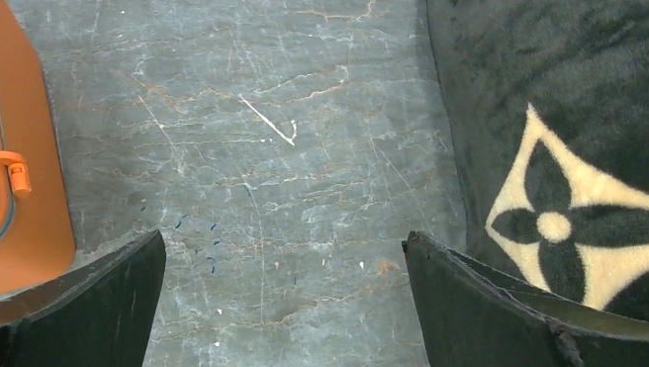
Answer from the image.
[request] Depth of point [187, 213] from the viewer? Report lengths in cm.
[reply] 34.4 centimeters
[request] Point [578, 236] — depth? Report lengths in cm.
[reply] 26.7 centimeters
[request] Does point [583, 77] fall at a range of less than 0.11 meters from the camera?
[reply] No
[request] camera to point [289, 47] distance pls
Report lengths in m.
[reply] 0.422 meters
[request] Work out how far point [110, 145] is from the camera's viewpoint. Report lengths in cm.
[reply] 34.7 centimeters
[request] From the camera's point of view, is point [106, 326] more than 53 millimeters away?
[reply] Yes
